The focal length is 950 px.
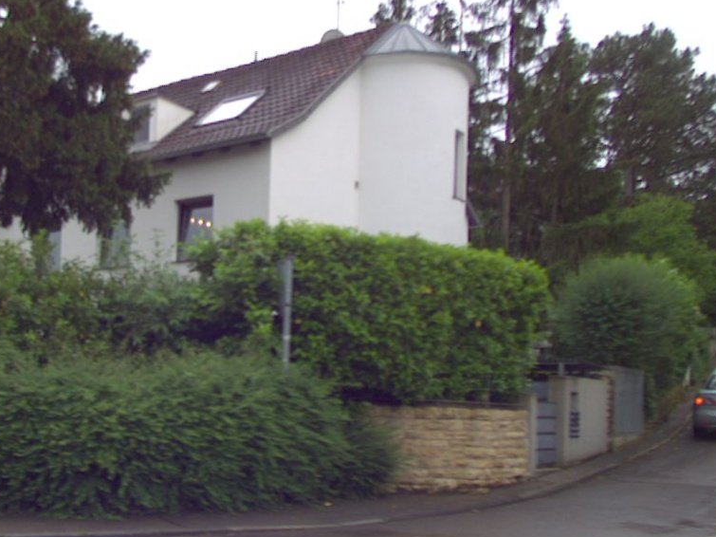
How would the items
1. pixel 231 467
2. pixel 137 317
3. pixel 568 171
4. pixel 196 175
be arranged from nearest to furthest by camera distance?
1. pixel 231 467
2. pixel 137 317
3. pixel 196 175
4. pixel 568 171

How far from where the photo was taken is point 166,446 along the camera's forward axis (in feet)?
32.7

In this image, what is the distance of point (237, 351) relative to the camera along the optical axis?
12.4 meters

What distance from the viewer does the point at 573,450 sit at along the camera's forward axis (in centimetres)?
1743

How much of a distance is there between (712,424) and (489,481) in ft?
26.0

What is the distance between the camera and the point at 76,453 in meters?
9.55

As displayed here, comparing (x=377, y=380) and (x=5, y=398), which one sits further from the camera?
(x=377, y=380)

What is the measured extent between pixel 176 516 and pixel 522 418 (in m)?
7.11

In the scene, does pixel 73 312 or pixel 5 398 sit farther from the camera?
pixel 73 312

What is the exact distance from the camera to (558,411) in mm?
17214

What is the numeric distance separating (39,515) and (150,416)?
1653 millimetres

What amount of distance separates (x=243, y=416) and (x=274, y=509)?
4.53ft

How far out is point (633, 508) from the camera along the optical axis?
1441 cm

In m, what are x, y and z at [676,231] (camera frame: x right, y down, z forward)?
(11.15, -1.17, 37.25)

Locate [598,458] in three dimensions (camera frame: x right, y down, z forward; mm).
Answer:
(4369, 3448, 18470)

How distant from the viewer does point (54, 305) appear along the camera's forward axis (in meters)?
12.0

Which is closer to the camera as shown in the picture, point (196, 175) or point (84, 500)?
point (84, 500)

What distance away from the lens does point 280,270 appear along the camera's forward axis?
12287mm

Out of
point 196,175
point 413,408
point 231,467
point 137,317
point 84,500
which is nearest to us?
point 84,500

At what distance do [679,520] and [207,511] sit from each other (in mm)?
6665

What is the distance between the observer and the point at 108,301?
1348cm

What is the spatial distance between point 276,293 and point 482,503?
4.11m

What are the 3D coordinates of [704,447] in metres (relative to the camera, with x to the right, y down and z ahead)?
(6.75, 3.53, 20.34)
